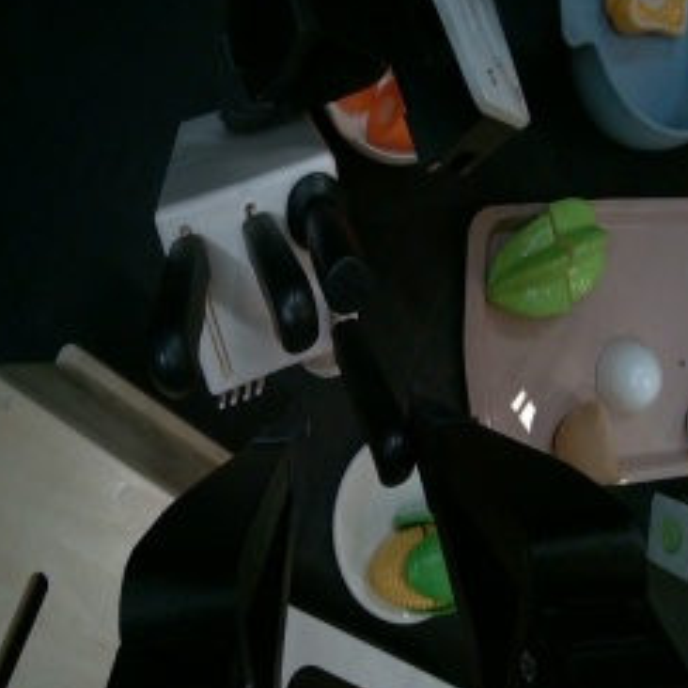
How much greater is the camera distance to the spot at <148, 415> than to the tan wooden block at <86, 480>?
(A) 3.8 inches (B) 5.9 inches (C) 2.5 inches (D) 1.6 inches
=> A
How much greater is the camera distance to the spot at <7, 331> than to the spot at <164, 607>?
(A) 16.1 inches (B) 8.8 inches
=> B
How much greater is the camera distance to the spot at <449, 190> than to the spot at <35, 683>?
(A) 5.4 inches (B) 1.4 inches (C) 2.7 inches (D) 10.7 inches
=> A
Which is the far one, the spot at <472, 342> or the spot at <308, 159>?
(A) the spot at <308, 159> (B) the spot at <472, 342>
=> B
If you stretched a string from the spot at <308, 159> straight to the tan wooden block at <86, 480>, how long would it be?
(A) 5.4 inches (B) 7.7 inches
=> A
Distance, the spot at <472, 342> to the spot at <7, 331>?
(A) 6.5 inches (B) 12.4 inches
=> B
